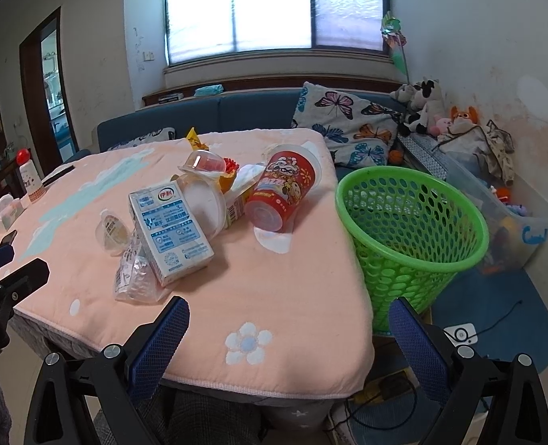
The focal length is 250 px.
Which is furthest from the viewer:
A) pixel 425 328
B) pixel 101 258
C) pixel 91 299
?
pixel 101 258

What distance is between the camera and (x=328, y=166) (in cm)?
49.2

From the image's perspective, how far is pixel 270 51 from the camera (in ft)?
5.71

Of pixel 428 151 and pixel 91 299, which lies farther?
pixel 428 151

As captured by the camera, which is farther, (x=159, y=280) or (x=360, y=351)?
(x=159, y=280)

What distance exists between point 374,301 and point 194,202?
1.023 feet

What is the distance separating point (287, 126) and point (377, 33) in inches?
55.02

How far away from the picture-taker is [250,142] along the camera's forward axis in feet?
2.11

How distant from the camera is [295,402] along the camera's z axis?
183 mm

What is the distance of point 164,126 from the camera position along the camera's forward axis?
1.44m

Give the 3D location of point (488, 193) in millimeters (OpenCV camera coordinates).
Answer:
(588, -87, 486)

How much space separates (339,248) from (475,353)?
0.25 metres

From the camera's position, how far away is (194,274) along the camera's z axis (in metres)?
0.28

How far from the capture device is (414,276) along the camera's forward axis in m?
0.28

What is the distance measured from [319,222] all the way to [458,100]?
1228mm

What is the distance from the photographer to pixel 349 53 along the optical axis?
165.4 centimetres

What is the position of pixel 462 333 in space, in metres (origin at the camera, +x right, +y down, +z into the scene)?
(0.449, 0.266, 0.419)

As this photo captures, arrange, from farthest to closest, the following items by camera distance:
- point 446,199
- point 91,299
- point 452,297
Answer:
point 452,297 > point 446,199 > point 91,299

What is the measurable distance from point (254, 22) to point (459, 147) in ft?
6.28

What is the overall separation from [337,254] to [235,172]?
0.560ft

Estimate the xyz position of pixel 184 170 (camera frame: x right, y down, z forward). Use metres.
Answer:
(-0.115, -0.067, 0.300)

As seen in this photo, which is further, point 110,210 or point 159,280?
point 110,210

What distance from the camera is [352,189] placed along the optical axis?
1.375 feet
